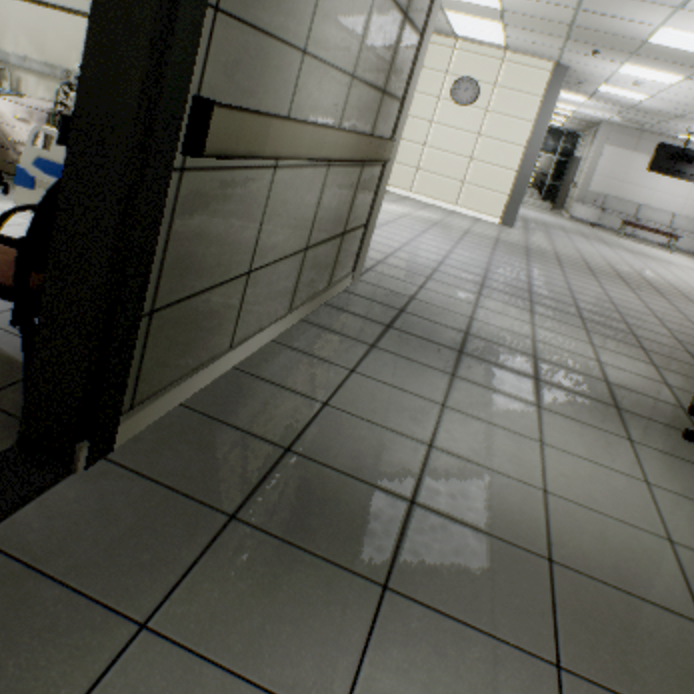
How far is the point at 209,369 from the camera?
9.06 feet

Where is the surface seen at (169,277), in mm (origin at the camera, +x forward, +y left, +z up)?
(2128, 607, 246)

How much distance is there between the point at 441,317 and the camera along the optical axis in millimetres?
4976

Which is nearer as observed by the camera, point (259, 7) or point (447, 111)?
point (259, 7)

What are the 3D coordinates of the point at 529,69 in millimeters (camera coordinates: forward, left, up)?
(12243, -3572, 5524)

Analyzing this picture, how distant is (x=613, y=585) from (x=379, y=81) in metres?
2.95

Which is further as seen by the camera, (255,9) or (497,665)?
(255,9)

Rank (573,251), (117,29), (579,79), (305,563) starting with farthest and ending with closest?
1. (579,79)
2. (573,251)
3. (305,563)
4. (117,29)

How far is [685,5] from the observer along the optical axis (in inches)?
259

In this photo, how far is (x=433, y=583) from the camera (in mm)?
2050

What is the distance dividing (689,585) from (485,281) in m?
4.67

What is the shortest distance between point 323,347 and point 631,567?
1.83 m

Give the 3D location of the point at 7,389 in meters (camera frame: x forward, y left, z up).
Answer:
(2.31, 1.25, -0.14)

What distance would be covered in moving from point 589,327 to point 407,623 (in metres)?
4.87

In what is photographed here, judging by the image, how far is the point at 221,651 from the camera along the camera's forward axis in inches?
62.5

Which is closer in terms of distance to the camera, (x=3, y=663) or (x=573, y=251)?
(x=3, y=663)

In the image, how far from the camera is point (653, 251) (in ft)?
58.5

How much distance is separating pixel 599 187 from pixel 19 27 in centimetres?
1955

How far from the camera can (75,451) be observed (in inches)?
77.4

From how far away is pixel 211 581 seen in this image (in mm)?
1776

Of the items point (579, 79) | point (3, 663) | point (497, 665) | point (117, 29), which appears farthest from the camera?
point (579, 79)

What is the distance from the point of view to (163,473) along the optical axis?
214 centimetres

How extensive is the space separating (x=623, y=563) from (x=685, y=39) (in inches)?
311
